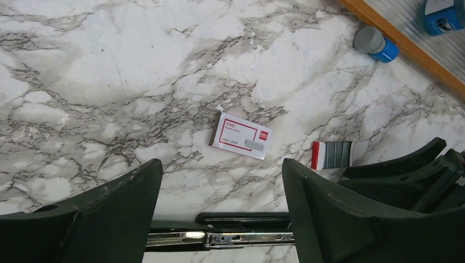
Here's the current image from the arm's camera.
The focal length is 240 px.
<question>Robot, how far forward along the gripper's axis is the blue bottle near x=443, y=18 from your fingertips? Answer in cm. Just the number.</question>
<answer>27.1</answer>
<question>Should the TCP slide left or right to align with the blue bottle near x=443, y=18?</question>
<answer>right</answer>
